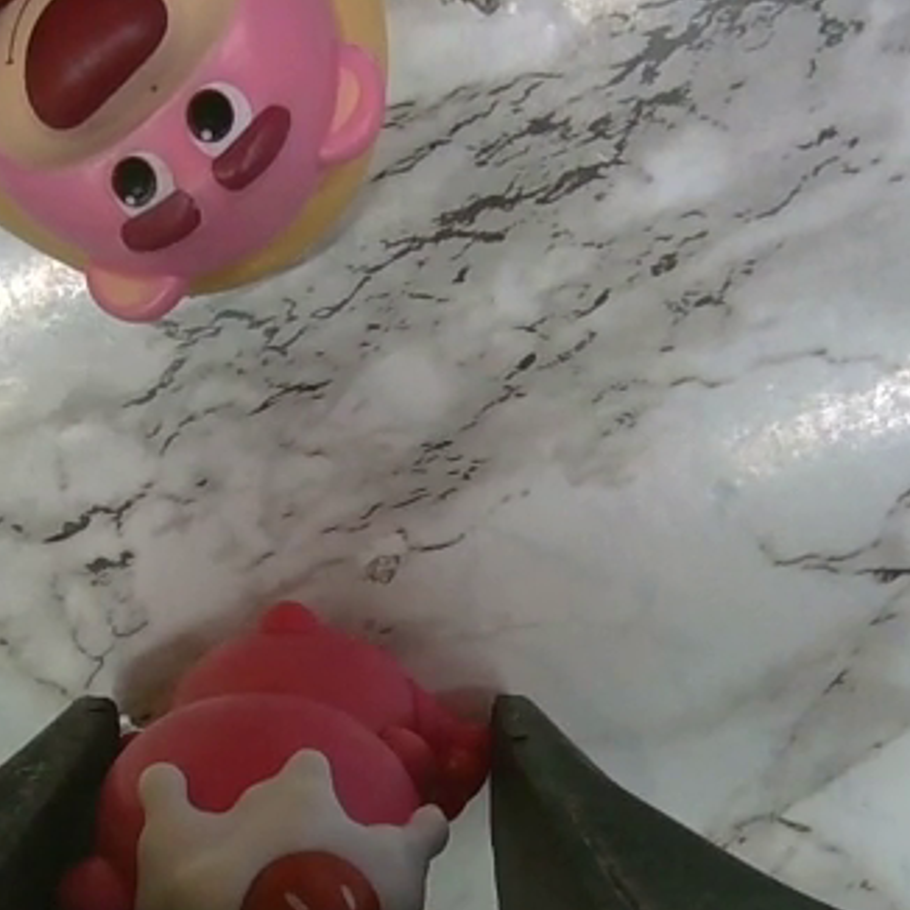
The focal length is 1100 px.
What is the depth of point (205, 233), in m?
0.10
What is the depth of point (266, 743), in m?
0.12
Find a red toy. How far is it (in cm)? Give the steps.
Location: (274, 816)
Edge pixels: (131, 740), (422, 906)
Apparent size = √((422 − 131)² + (906 − 740)²) = 335 px
Real size ≈ 3.7 cm
Distance from the camera = focal length × real size ÷ apparent size = 1100 × 3.7 ÷ 335 = 12.1 cm
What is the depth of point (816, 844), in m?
0.15
